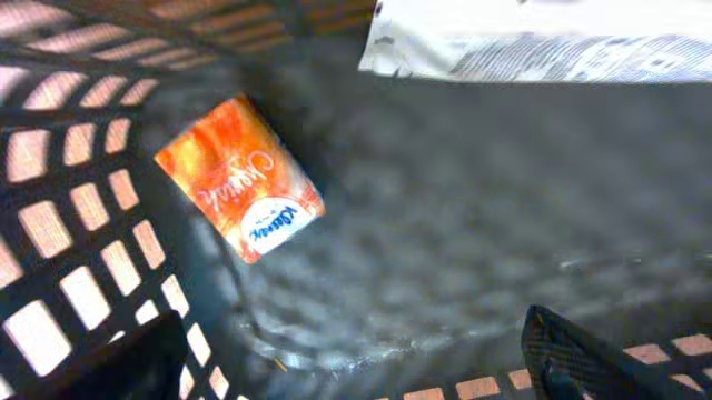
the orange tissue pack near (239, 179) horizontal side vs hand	left
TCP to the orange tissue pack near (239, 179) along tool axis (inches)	3.6
